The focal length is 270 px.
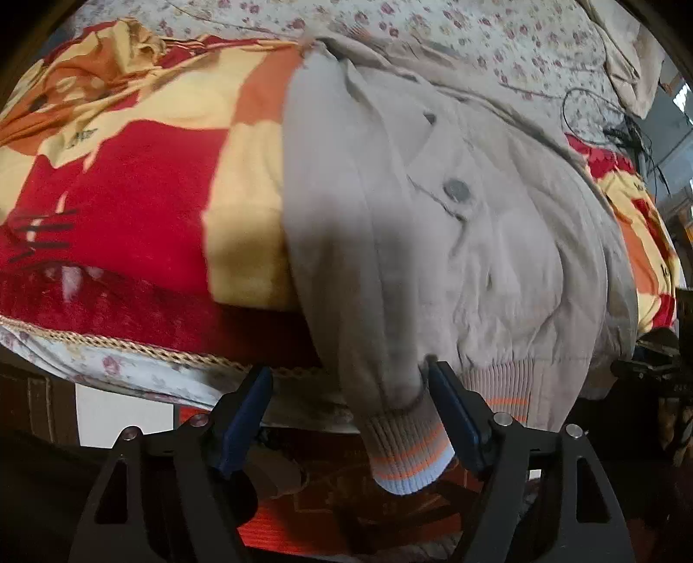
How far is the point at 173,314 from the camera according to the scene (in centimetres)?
11.1

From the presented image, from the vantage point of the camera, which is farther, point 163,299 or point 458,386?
point 163,299

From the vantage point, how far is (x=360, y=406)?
103mm

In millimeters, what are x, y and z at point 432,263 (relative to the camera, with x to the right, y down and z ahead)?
(36, -14, 112)

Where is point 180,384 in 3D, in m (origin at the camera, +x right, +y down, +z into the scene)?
(-0.082, 0.043, 0.107)

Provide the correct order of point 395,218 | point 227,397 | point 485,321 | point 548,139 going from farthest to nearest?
point 548,139 → point 485,321 → point 395,218 → point 227,397

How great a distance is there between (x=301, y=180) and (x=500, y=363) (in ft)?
0.476

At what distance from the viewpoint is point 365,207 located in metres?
0.107

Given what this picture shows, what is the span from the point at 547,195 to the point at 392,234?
181 mm

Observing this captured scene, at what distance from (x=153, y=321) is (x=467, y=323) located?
0.517 feet

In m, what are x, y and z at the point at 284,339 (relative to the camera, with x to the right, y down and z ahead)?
(-0.030, 0.021, 0.122)

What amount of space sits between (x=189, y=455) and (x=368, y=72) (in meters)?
0.315

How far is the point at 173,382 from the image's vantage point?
106mm

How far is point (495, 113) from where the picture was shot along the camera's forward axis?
9.81 inches

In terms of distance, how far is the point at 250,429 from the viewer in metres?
0.082

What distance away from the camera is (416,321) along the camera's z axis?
0.103 m

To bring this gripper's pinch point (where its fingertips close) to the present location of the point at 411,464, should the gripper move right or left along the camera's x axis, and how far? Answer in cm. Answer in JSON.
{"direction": "right", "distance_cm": 2.9}

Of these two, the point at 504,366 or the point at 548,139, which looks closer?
the point at 504,366

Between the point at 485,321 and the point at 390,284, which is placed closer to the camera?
the point at 390,284

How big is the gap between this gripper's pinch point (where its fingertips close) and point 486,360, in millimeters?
76

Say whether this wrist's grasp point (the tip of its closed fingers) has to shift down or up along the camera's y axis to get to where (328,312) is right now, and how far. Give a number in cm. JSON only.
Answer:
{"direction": "up", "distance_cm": 2.8}

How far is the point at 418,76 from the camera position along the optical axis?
0.229 m

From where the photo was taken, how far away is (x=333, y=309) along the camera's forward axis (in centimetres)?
10.7

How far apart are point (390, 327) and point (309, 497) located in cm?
54.6

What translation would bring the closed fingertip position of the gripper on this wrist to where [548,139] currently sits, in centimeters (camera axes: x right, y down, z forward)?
(29.7, -26.7, 13.4)

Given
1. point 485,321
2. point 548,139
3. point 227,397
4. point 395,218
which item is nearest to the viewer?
point 227,397

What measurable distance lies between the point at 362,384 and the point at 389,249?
5.4 cm
